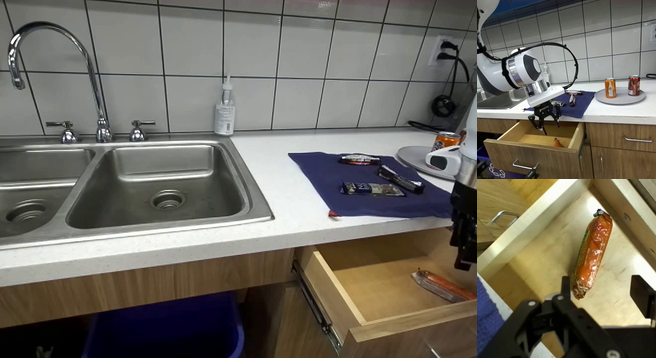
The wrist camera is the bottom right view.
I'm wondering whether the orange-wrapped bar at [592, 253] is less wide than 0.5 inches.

Nope.

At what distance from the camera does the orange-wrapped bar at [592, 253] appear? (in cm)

23 centimeters.

